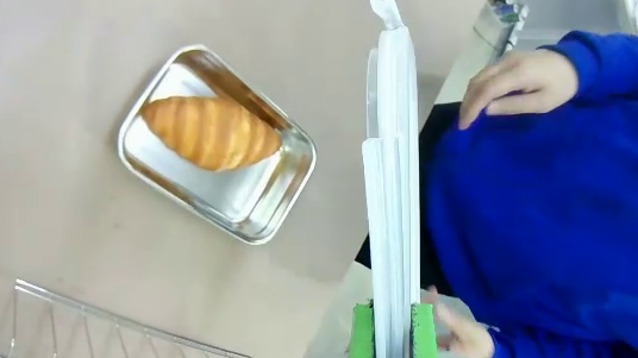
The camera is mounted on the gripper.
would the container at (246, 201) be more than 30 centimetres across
no
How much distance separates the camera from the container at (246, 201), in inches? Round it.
17 inches
